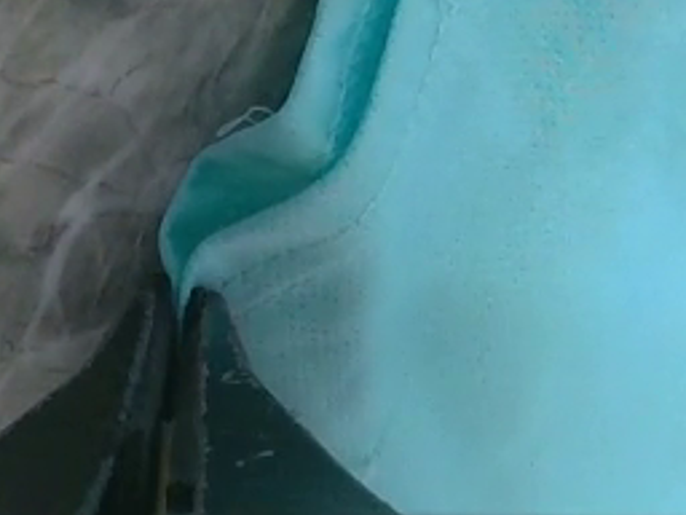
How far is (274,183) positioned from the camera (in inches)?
5.88

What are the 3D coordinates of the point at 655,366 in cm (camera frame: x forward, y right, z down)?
(19.2, 5.4, 1.9)

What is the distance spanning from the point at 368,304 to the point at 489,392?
30 millimetres

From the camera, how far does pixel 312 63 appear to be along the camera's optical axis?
0.143 m

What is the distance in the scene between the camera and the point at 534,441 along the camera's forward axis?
0.617ft

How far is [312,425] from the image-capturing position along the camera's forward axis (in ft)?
0.555

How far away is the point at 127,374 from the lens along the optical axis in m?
0.106

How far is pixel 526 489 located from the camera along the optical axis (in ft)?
0.627

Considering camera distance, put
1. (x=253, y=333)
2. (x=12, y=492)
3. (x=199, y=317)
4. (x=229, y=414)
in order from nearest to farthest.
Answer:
(x=12, y=492) < (x=229, y=414) < (x=199, y=317) < (x=253, y=333)

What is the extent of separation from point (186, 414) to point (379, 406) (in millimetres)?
78

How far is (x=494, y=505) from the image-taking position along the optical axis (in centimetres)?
19.0

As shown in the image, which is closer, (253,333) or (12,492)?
(12,492)

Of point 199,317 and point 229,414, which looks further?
point 199,317

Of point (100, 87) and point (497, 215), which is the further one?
point (497, 215)

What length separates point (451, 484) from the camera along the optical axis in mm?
184

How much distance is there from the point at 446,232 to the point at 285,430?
0.249 ft

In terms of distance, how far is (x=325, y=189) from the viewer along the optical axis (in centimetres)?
15.3

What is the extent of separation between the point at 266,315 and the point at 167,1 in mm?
50

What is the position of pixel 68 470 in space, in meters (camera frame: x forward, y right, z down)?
(0.082, -0.022, 0.017)

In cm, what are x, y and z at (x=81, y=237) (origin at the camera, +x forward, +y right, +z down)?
(14.2, -3.6, -0.3)

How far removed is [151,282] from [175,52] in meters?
0.034

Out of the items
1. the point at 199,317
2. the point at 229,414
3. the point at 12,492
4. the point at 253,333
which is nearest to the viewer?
the point at 12,492
